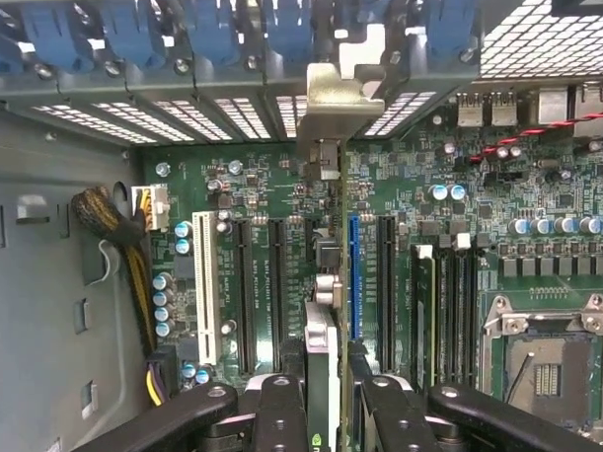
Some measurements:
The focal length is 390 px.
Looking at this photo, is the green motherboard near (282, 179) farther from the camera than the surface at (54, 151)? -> Yes.
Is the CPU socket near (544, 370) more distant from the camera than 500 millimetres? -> No.
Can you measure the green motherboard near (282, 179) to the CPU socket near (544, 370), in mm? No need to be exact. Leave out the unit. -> 190
